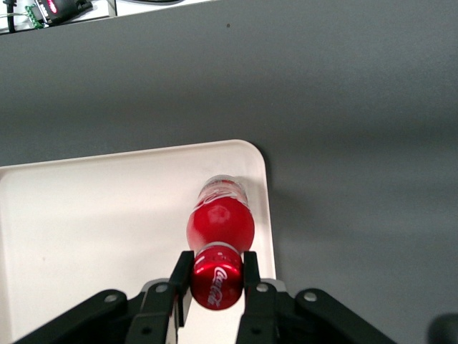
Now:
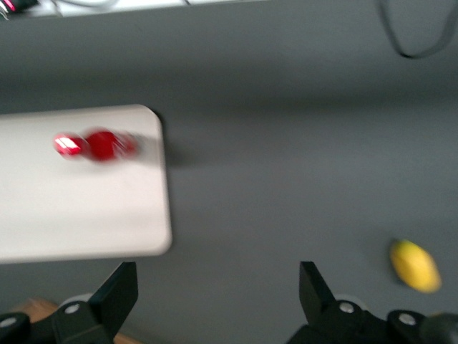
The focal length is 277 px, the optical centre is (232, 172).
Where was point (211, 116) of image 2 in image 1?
[345, 149]
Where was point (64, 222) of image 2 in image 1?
hidden
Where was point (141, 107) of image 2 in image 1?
[238, 141]
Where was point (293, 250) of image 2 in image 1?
out of view
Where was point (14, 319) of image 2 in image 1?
on the gripper
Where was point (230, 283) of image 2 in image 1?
out of view
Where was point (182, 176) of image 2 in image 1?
[302, 241]
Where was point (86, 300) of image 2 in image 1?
on the gripper
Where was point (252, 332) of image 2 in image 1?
out of view
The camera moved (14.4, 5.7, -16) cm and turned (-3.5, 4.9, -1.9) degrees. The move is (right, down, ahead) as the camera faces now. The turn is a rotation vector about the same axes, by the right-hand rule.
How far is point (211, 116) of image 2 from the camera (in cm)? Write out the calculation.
Match in image 1: (345, 149)
Lens distortion: small
Corrected for the turn = (345, 149) rotated by (3.5, -4.9, 1.9) degrees = (320, 136)
Parallax in x = 320 - 211 = 109 px
Pixels from centre = 320 - 232 = 88 px
Depth = (focal length * move right - pixels from centre * move ahead) / parallax = (277 * 14.4 - 88 * (-16)) / 109 = (3988.8 - (-1408)) / 109 = 5396.8 / 109 = 49.5 cm
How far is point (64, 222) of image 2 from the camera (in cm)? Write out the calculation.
Match in image 1: hidden, so can't triangulate
Depth by eye: about 51.0 cm
